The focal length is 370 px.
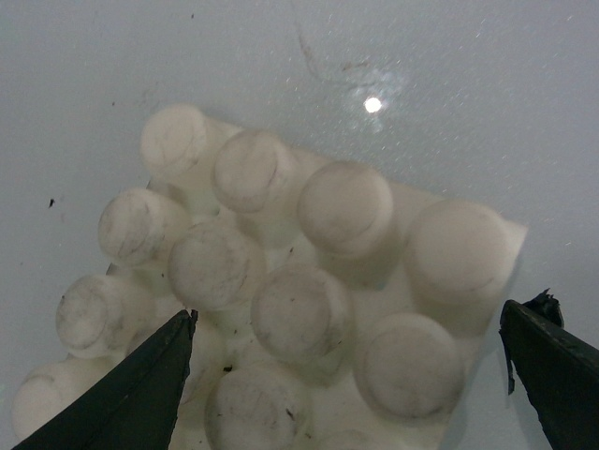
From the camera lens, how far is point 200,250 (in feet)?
0.364

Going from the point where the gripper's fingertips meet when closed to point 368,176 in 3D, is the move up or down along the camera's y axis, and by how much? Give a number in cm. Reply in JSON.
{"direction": "up", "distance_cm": 3.7}

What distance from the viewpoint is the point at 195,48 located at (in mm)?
161

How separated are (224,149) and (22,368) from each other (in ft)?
0.491

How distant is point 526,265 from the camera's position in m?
0.112

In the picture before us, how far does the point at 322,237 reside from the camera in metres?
0.101

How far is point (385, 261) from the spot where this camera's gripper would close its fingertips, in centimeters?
2.2

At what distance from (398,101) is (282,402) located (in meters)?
0.104

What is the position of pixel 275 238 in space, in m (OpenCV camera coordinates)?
(-0.008, 0.003, 0.118)

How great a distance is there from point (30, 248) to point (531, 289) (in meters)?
0.210

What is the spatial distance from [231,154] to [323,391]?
7.4 cm

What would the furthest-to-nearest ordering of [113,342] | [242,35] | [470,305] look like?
1. [242,35]
2. [113,342]
3. [470,305]

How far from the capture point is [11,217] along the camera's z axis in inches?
7.25

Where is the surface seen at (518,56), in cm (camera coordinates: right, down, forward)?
(7.2, -5.6, 12.1)

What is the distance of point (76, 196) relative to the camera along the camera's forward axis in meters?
0.173

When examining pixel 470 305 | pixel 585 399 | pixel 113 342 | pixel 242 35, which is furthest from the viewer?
pixel 242 35

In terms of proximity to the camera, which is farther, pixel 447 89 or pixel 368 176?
pixel 447 89

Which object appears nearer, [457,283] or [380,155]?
[457,283]

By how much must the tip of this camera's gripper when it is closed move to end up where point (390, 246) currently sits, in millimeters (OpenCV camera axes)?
(18, -18, 5)

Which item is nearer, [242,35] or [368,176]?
[368,176]

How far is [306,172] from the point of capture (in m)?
0.112

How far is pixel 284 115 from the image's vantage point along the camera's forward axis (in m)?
0.144

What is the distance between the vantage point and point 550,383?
8.1 cm

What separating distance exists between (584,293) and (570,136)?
0.047 meters

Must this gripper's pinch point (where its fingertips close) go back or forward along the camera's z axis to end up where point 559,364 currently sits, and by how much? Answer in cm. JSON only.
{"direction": "back", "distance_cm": 2.2}

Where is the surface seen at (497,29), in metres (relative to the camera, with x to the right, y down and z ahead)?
(0.066, -0.067, 0.124)

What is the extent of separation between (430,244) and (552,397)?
0.042m
